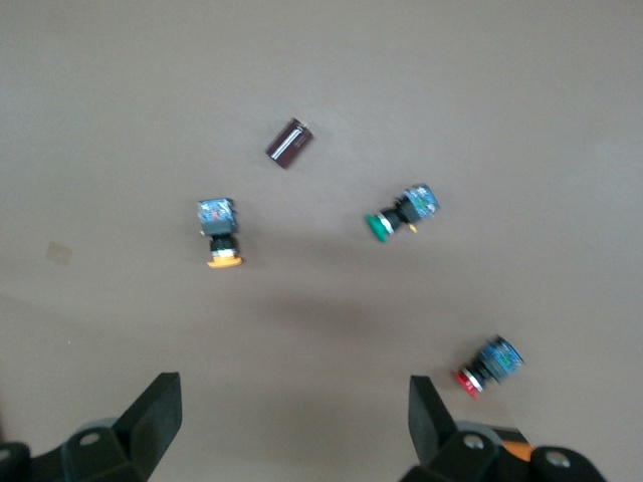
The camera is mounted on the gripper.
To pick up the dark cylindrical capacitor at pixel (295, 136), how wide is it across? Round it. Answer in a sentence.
Side to side, the width of the dark cylindrical capacitor at pixel (295, 136) is about 3 centimetres.
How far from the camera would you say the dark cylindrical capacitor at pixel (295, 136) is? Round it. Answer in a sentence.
From where the picture was taken, the dark cylindrical capacitor at pixel (295, 136) is about 43 centimetres away.
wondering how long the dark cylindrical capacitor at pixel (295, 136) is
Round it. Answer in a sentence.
The longest measurement of the dark cylindrical capacitor at pixel (295, 136) is around 5 centimetres.
